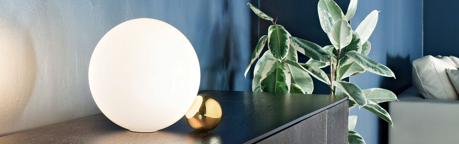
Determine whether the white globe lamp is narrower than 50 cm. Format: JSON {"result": true}
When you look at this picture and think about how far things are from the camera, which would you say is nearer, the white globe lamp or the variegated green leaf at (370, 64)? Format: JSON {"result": "white globe lamp"}
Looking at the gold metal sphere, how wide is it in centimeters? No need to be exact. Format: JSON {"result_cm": 8}
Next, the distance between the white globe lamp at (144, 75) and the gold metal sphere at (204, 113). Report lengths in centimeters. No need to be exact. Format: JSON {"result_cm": 16}
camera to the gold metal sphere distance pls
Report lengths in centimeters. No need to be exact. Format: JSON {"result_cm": 101}
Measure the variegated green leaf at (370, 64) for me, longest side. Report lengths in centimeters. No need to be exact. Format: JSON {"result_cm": 19}
